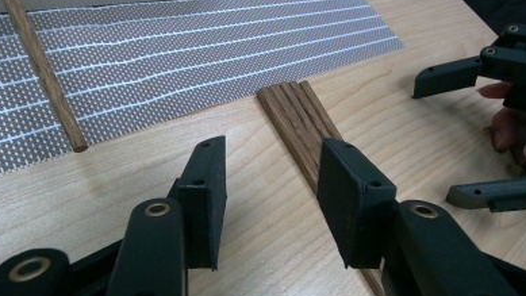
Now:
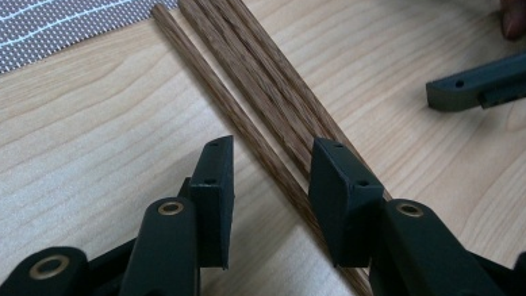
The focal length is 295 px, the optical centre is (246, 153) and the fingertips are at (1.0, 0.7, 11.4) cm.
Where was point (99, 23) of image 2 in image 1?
[208, 97]
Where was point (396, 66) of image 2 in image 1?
[422, 164]
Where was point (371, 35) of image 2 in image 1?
[403, 135]
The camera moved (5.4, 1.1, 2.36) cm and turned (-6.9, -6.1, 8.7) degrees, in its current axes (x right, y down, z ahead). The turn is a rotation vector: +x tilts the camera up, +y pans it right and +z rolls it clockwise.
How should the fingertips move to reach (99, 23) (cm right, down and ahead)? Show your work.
In image 1: (208, 97)
Lens distortion: small
Without the rotation = (208, 97) rotated by (6.9, 6.1, -8.7) degrees = (228, 64)
Parallax in x = 228 - 99 = 129 px
Pixels from centre = 228 - 246 = -18 px
Depth = (focal length * move right - pixels from centre * move ahead) / parallax = (295 * 5.4 - (-18) * 2.36) / 129 = (1593 - (-42.48)) / 129 = 1635.48 / 129 = 12.7 cm
Right of the camera = (x - centre x) * depth / focal length = (99 - 246) * 12.7 / 295 = -6.3 cm
Down from the camera = (y - centre y) * depth / focal length = (23 - 153) * 12.7 / 295 = -5.6 cm
From the fingertips = (right, down, depth) - fingertips = (-6.3, -5.6, 12.7) - (1.0, 0.7, 11.4) = (-7.3, -6.3, 1.3) cm
Between the fingers? no
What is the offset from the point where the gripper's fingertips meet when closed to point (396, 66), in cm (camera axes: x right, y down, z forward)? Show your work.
In image 1: (422, 164)
Lens distortion: small
Without the rotation = (422, 164) rotated by (6.9, 6.1, -8.7) degrees = (466, 96)
Parallax in x = 466 - 396 = 70 px
Pixels from centre = 466 - 246 = 220 px
Depth = (focal length * move right - pixels from centre * move ahead) / parallax = (295 * 5.4 - 220 * 2.36) / 70 = (1593 - 519.2) / 70 = 1073.8 / 70 = 15.3 cm
Right of the camera = (x - centre x) * depth / focal length = (396 - 246) * 15.3 / 295 = 7.8 cm
Down from the camera = (y - centre y) * depth / focal length = (66 - 153) * 15.3 / 295 = -4.5 cm
From the fingertips = (right, down, depth) - fingertips = (7.8, -4.5, 15.3) - (1.0, 0.7, 11.4) = (6.8, -5.2, 3.9) cm
Between the fingers? no
